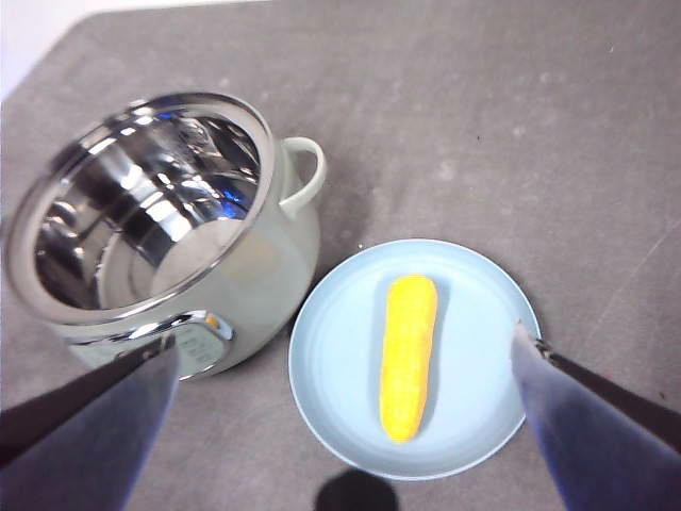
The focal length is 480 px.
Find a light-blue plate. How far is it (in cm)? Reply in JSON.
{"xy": [474, 412], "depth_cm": 36.4}
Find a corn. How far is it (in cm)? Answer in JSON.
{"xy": [412, 295], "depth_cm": 38.9}
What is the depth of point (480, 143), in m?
0.513
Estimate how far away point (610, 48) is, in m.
0.540
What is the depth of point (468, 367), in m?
0.383
